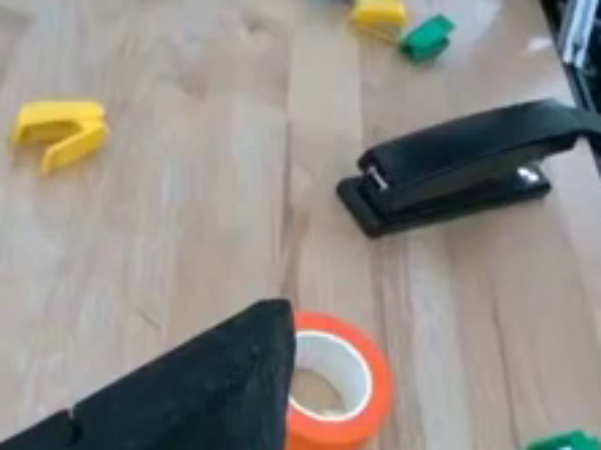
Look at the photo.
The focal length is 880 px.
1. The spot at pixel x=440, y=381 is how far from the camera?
Approximately 41.4 cm.
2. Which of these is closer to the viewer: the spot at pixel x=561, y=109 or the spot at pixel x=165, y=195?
The spot at pixel x=165, y=195.
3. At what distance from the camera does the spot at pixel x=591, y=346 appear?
Approximately 46.9 cm.
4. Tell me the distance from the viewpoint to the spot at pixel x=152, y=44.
Approximately 50.7 cm.
